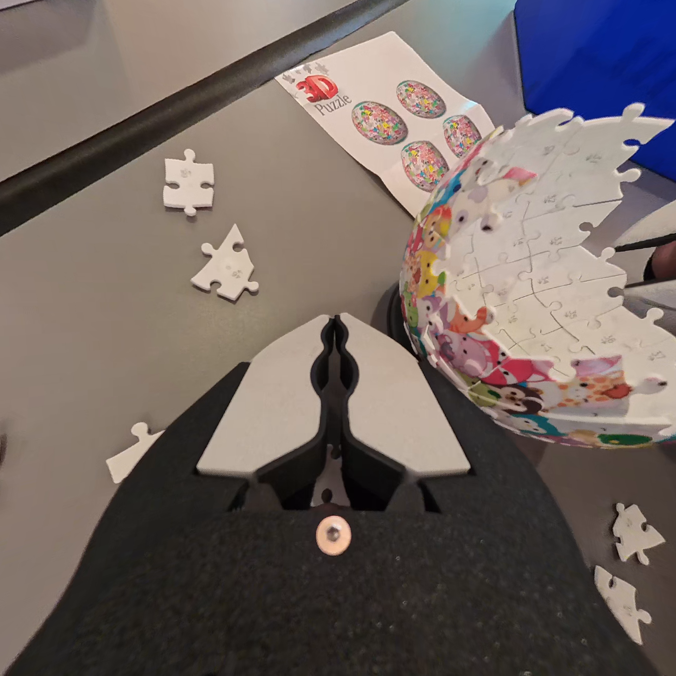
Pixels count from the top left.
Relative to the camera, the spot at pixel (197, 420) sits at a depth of 7.5 centimeters.
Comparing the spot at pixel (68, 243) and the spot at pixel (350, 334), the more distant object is the spot at pixel (68, 243).
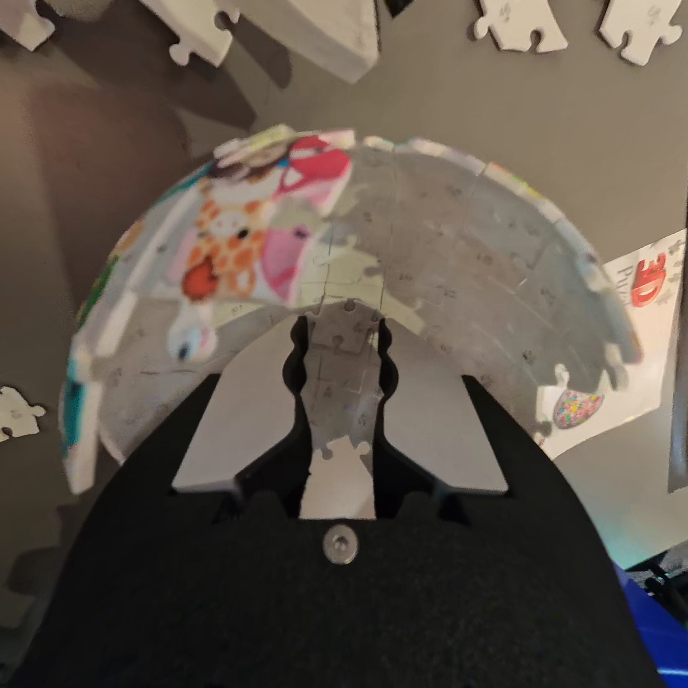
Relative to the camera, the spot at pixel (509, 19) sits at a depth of 11.3 centimeters.
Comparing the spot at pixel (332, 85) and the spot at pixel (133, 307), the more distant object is the spot at pixel (332, 85).
